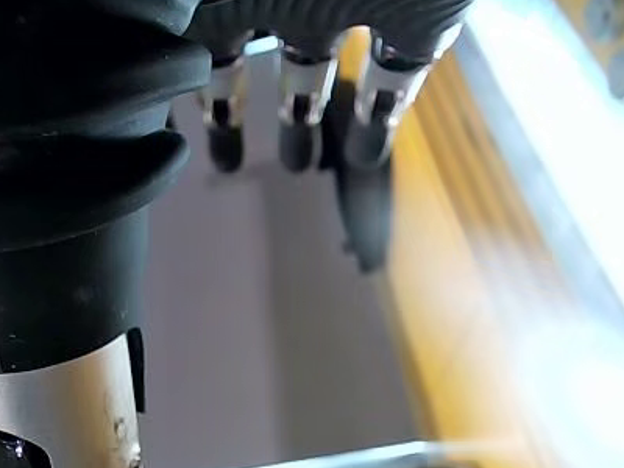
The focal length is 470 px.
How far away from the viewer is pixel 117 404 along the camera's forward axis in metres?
0.066

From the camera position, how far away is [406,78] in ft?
0.498

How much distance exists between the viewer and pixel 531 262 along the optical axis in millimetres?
329

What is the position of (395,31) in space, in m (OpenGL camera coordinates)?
(0.020, 0.051, -0.126)

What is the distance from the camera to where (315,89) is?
15.8 cm

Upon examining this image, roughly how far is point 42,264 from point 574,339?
316 mm

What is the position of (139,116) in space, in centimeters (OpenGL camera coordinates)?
(-2.2, 1.5, -5.8)

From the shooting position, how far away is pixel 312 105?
0.164m

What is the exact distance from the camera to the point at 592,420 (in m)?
0.282

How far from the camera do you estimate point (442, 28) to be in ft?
0.425

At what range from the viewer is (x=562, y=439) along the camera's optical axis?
0.279 metres

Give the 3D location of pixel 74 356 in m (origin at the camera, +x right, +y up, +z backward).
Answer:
(-0.032, -0.017, -0.059)

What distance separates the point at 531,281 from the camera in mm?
323
